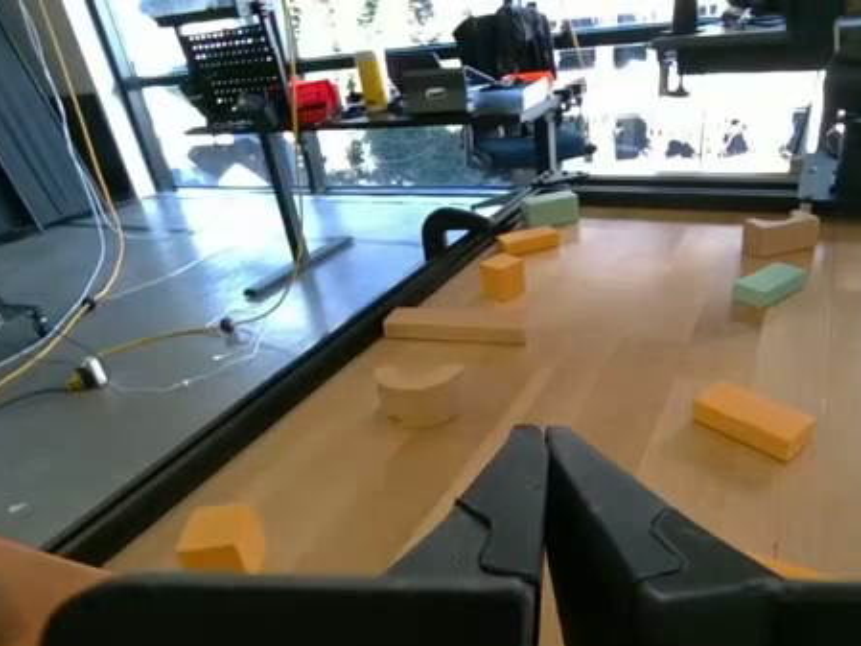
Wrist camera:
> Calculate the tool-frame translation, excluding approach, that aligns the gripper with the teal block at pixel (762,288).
right by 212 mm, then down by 67 mm
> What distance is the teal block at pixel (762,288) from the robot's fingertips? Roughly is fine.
roughly 449 mm
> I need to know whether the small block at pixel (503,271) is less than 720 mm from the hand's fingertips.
yes
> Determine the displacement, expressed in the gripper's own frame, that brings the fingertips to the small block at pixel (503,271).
right by 5 mm, then down by 66 mm, then forward by 445 mm
